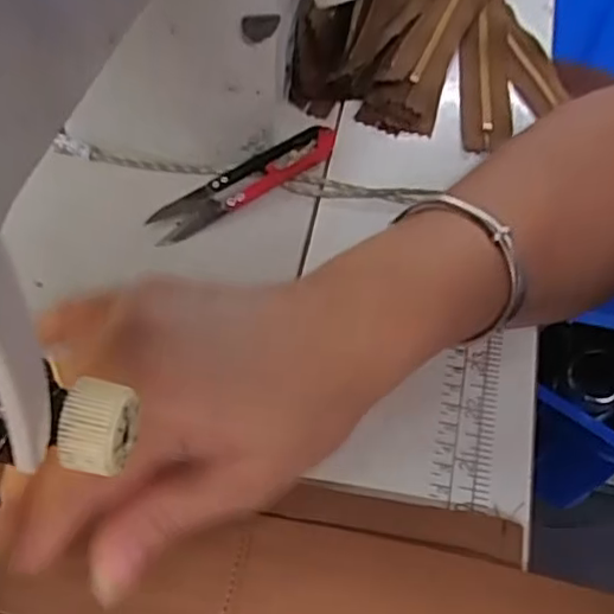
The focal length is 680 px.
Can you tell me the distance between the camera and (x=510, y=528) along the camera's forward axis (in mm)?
263

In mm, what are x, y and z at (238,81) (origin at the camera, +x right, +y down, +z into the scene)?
(-35, -100, 357)

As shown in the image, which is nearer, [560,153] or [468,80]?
[560,153]

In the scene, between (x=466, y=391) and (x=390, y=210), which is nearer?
(x=466, y=391)

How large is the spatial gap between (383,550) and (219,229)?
0.608 ft

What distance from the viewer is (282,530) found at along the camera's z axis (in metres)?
0.25

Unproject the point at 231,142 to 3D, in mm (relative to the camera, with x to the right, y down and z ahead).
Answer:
(-41, -79, 380)

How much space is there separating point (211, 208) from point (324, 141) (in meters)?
0.07

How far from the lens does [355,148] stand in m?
0.40

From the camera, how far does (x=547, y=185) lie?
0.985 feet

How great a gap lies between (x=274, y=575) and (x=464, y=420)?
4.31 inches

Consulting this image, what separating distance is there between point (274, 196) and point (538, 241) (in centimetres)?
13.9

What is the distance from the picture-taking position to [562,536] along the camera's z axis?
0.48 meters

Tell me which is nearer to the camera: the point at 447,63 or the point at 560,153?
the point at 560,153

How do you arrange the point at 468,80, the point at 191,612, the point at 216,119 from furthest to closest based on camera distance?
1. the point at 468,80
2. the point at 216,119
3. the point at 191,612

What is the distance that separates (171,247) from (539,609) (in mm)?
235

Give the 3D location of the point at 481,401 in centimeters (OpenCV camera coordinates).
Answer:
(7.4, 4.3, 30.5)

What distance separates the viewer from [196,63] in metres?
0.34

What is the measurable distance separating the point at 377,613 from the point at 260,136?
252 millimetres

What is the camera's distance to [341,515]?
259 mm

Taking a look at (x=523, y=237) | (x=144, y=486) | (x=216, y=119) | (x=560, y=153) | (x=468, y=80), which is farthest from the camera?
(x=468, y=80)

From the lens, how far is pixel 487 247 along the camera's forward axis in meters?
0.27

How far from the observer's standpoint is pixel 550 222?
28.6 cm
